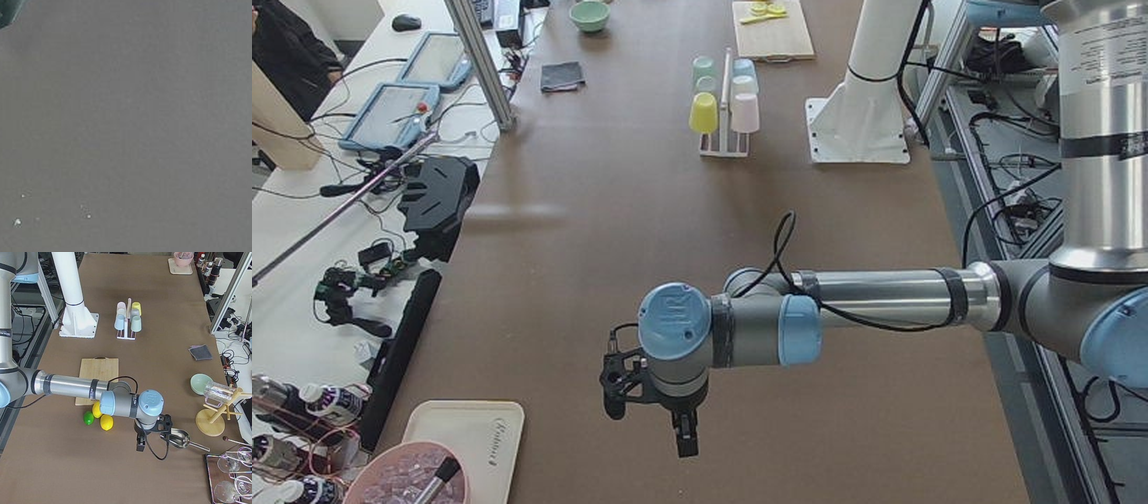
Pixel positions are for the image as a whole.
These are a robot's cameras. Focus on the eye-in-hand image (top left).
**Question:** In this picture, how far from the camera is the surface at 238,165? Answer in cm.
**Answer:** 30.7 cm

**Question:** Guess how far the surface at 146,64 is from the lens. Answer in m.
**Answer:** 0.297 m

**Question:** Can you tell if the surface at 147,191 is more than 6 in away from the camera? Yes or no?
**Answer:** Yes

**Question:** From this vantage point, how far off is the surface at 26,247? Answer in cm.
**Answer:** 30.2 cm

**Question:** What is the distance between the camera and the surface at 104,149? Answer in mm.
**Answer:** 300 mm

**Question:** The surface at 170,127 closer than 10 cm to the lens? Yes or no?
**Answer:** No

